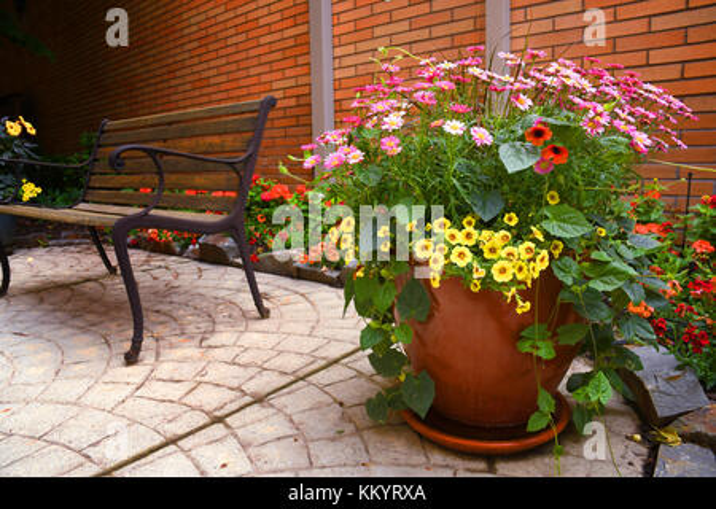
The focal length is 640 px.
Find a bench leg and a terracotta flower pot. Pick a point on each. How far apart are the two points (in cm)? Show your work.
Bench leg: at (131, 293), depth ≈ 208.4 cm
Terracotta flower pot: at (487, 352), depth ≈ 145.8 cm
Gap across the image ≈ 104.6 cm
Depth gap = 208.4 - 145.8 = 62.6 cm
Total distance = √(gap across the image² + depth gap²) = √(104.6² + 62.6²) = 121.9 cm
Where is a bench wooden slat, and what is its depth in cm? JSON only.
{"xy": [185, 115], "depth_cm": 266.6}
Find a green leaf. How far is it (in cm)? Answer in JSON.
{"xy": [565, 221], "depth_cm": 136.3}
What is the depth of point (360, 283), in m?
1.504
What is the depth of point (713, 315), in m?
1.781
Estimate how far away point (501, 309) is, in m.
1.424
